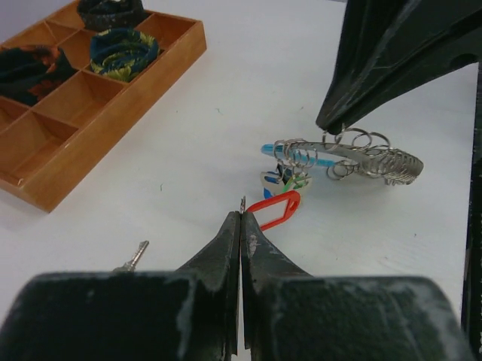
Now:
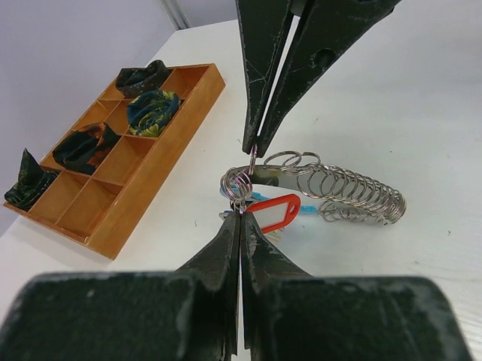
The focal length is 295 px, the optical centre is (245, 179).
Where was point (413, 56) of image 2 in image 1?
hidden
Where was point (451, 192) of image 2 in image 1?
[417, 201]
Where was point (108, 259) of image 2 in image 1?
[43, 211]
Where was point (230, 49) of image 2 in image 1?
[215, 13]
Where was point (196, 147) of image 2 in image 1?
[167, 106]
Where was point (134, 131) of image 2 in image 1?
[97, 69]
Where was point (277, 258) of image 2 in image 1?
on the gripper
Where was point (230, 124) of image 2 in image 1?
[209, 90]
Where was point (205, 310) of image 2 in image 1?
on the gripper
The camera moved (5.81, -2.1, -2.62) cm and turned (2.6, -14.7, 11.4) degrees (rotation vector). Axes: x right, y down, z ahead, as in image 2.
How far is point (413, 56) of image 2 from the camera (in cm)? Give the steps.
Match in image 1: hidden, so can't triangulate
Depth by eye: about 39.6 cm
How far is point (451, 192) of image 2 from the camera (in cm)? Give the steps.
Match in image 1: (417, 201)
Lens distortion: small
Corrected for the turn = (417, 201) rotated by (-2.6, 14.7, -11.4) degrees = (542, 170)
Disparity in x = 542 - 451 = 91 px
Pixels from centre = 542 - 245 = 297 px
Depth = (focal length * move right - pixels from centre * move ahead) / disparity = (295 * 5.81 - 297 * (-2.62)) / 91 = (1713.95 - (-778.14)) / 91 = 2492.09 / 91 = 27.4 cm
